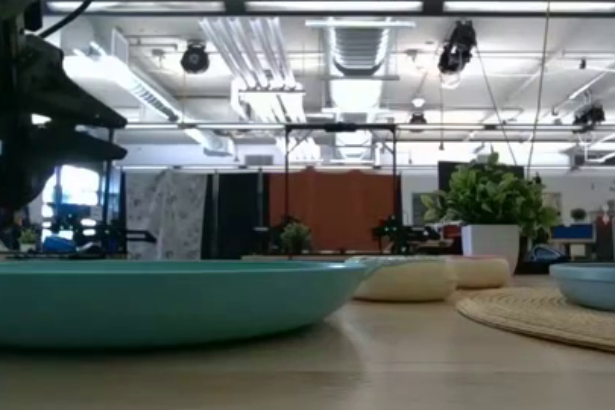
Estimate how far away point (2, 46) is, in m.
0.337
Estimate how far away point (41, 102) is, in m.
0.377
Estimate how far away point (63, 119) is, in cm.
38.7
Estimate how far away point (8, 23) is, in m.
0.335
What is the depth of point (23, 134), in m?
0.419
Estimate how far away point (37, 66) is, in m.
0.380
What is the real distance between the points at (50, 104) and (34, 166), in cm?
6.4
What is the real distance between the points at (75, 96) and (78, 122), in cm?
2.6
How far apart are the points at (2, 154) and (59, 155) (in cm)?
4.6
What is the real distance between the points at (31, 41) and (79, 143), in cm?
10.2
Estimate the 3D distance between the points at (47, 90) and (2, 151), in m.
0.065
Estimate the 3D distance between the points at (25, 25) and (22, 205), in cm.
16.0
